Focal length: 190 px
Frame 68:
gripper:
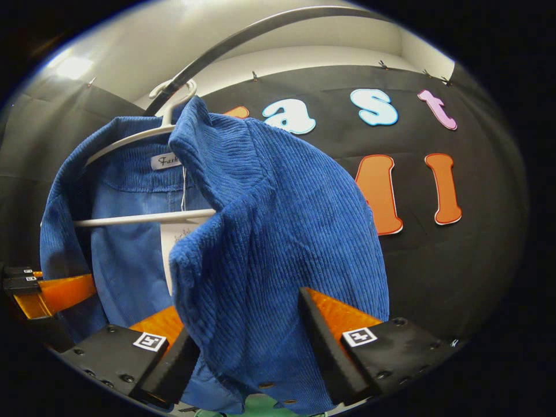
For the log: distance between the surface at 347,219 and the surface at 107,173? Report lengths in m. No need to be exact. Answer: Roughly 0.28 metres
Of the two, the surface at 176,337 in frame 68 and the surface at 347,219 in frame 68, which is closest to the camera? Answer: The surface at 176,337 in frame 68
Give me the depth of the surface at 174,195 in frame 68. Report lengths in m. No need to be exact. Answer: Roughly 0.17 metres
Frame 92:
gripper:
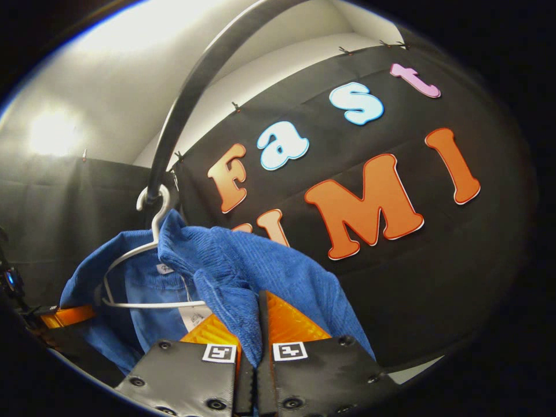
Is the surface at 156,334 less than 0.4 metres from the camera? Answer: Yes
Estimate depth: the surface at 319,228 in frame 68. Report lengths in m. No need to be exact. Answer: Roughly 0.16 metres
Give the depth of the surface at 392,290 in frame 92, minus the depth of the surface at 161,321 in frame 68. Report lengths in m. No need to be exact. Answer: 0.47 metres
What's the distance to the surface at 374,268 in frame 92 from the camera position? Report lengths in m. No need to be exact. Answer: Roughly 0.59 metres
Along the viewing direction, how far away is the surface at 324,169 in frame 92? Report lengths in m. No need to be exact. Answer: Roughly 0.70 metres
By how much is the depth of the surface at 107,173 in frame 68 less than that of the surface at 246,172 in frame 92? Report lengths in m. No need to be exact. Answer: 0.71 metres
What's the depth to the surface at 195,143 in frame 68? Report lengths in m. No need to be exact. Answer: Roughly 0.11 metres
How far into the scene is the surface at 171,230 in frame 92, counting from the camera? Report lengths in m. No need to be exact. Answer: Roughly 0.19 metres
